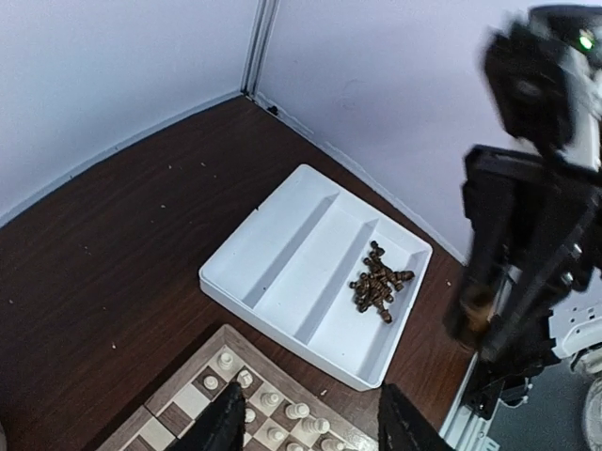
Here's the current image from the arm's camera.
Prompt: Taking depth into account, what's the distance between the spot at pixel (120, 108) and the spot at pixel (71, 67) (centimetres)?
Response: 13.6 cm.

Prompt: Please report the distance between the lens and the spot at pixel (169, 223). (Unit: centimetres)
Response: 44.6 cm.

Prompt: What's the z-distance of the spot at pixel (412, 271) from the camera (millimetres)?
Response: 516 mm.

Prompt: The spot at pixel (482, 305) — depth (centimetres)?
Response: 11.6 cm.

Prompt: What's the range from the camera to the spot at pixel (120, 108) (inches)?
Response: 18.3 in.

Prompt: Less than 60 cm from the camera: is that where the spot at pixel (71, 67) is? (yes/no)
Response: Yes.

